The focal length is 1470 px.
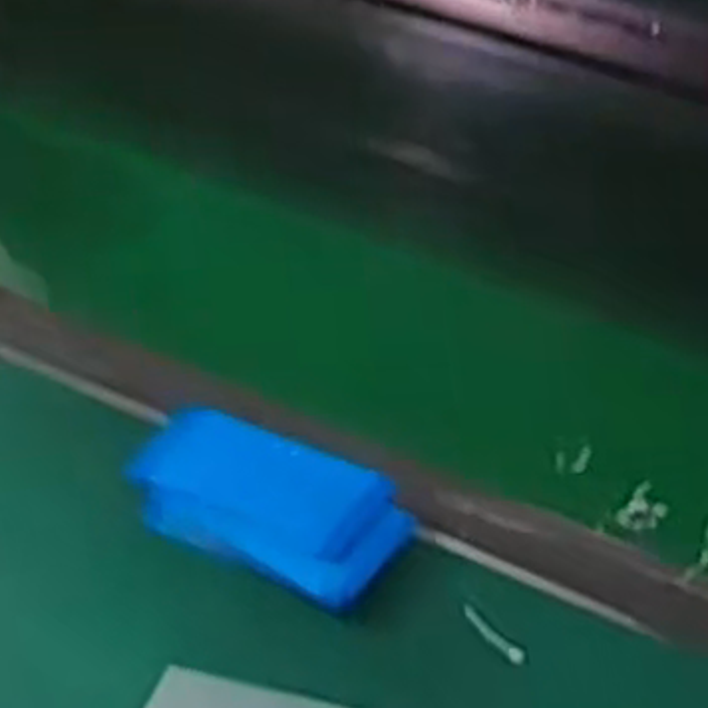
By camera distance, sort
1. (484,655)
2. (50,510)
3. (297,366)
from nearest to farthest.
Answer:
(484,655) → (50,510) → (297,366)

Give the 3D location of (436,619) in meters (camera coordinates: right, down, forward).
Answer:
(0.038, 0.121, 0.664)

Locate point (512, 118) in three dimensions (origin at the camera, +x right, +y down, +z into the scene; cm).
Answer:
(10.9, -16.1, 101.1)

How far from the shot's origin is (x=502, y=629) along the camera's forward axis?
65.7 cm

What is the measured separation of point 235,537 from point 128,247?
0.388 meters

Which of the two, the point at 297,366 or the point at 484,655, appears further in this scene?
the point at 297,366

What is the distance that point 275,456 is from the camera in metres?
0.710

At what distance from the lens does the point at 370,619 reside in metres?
0.669

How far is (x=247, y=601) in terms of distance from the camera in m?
0.686

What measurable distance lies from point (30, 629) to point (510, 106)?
0.510 m

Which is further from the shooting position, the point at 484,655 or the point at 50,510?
the point at 50,510

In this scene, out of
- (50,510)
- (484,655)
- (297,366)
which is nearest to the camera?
(484,655)

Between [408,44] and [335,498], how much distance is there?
0.482m

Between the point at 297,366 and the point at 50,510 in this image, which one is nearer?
the point at 50,510

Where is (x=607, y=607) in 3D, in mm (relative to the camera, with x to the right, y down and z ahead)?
(116, 116, 659)

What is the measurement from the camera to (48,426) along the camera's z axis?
775 mm

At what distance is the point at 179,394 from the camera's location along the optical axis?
0.790m

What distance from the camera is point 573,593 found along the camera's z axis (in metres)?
0.666

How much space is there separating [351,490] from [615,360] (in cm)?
17.6

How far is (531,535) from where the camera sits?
0.694 meters

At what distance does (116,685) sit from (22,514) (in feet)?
0.369

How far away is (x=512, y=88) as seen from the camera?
101.8 centimetres

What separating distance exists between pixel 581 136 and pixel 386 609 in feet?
1.373
